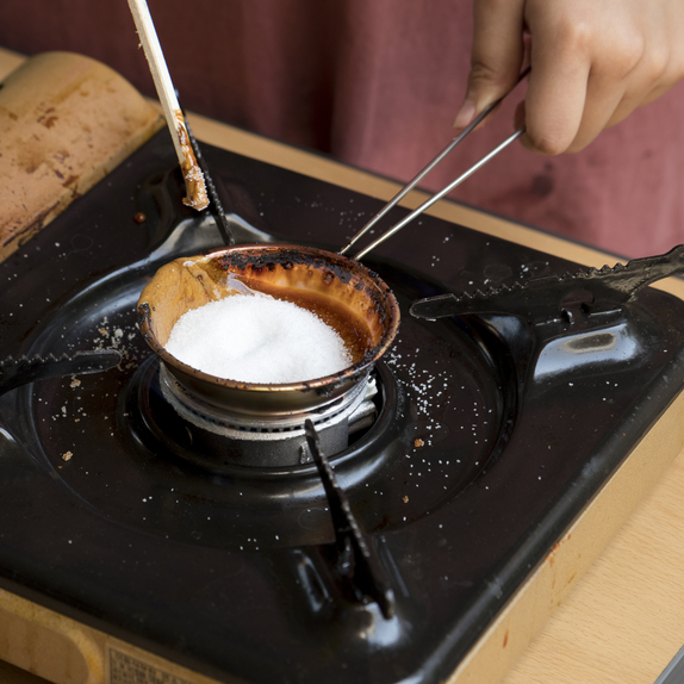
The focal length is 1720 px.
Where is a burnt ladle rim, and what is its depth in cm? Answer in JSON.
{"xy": [300, 384], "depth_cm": 58.4}
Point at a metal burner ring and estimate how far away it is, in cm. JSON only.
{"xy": [267, 424], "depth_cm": 60.9}
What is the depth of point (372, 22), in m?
0.897
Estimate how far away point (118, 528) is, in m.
0.593
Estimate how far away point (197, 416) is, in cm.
62.2
